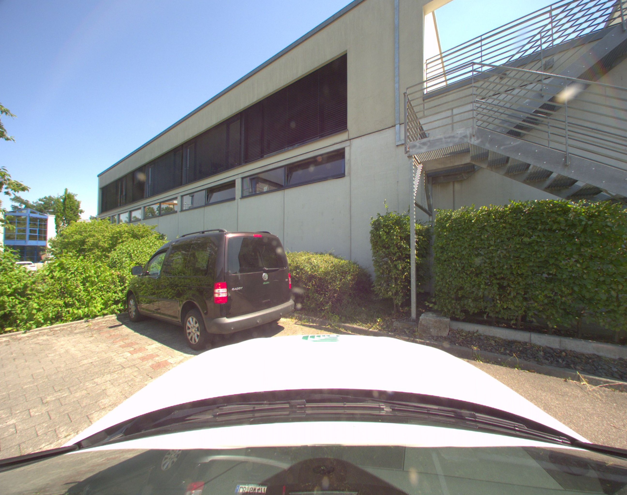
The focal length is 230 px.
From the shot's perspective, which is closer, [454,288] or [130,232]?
[454,288]

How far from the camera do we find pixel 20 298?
4.67 m

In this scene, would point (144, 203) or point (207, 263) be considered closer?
point (207, 263)

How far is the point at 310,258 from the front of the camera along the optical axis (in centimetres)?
631

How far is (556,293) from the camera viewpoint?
3.18 meters

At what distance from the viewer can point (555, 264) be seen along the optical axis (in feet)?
10.4

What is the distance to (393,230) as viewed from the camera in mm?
4484

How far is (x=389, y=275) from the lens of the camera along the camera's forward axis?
4533mm

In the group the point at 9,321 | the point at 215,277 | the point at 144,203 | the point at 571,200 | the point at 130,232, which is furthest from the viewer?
the point at 144,203

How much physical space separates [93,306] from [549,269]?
8.55 m

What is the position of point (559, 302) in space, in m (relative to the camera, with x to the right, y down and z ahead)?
(3.27, 0.75, 3.17)

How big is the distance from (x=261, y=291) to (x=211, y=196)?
10865mm

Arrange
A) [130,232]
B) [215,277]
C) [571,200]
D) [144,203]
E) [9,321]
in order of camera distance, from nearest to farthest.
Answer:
[215,277] → [571,200] → [9,321] → [130,232] → [144,203]

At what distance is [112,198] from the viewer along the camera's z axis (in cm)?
2166

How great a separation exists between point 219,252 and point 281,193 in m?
6.17

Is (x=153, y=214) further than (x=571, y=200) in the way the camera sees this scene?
Yes

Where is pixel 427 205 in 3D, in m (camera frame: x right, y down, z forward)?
(2.74, -1.00, 5.87)

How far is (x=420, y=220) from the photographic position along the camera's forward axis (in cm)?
632

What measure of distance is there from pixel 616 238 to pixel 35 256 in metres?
58.1

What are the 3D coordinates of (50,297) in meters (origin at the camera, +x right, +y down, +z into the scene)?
(-5.66, 1.07, 4.97)

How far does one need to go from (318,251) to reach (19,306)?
699cm

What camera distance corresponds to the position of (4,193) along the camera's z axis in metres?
6.63

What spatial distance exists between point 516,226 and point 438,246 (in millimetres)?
1046
